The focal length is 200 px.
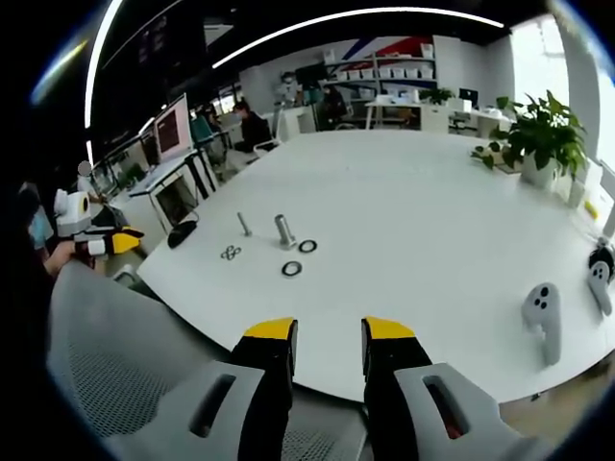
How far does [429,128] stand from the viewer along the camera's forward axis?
2.42 m

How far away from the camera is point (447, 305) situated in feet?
0.76

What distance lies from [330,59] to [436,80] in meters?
2.96

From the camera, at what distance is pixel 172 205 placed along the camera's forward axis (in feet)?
6.36

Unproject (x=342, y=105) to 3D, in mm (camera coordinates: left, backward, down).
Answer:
(-463, -4183, -2969)

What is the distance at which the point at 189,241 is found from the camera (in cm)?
47.1

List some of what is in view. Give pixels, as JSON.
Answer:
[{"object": "grey mesh chair", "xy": [125, 375]}]

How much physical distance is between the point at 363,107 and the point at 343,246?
5483 mm

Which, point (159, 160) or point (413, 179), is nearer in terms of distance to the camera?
point (413, 179)

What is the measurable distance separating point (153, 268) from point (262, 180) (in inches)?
18.82

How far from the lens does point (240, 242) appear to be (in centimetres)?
42.8

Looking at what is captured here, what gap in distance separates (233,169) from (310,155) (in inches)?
74.12

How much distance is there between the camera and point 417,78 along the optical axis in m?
3.63

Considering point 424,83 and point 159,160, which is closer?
point 159,160

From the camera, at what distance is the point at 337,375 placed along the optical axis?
0.638 ft

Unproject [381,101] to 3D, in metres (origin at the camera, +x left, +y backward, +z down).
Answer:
(-0.954, -2.725, -2.083)

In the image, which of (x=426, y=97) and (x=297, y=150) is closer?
(x=297, y=150)

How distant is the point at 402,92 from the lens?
4097mm
